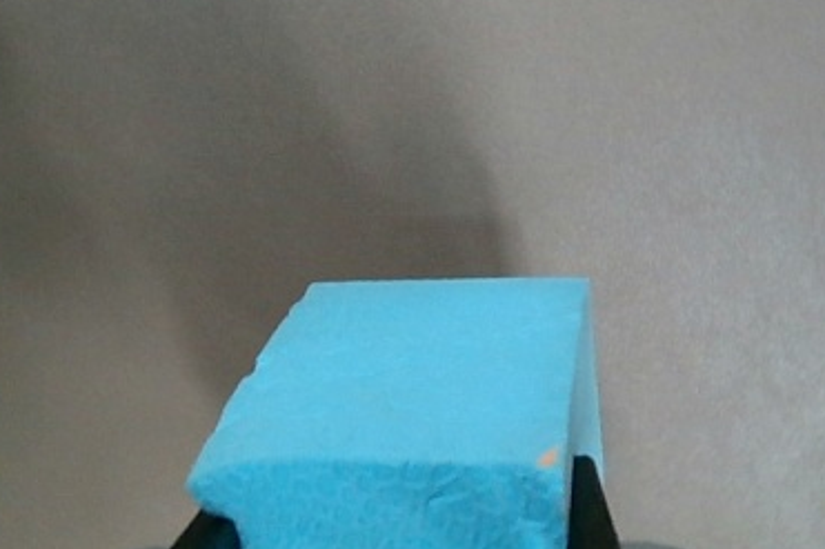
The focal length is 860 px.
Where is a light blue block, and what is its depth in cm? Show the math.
Location: (399, 441)
Edge pixels: (196, 495), (565, 495)
Size in pixels = 565 - 196 = 369 px
Physical size ≈ 5.5 cm
Depth = focal length · physical size / size in pixels = 860 · 5.5 / 369 = 12.8 cm
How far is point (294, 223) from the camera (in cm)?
22.3
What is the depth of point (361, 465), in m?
0.125
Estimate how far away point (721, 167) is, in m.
0.217
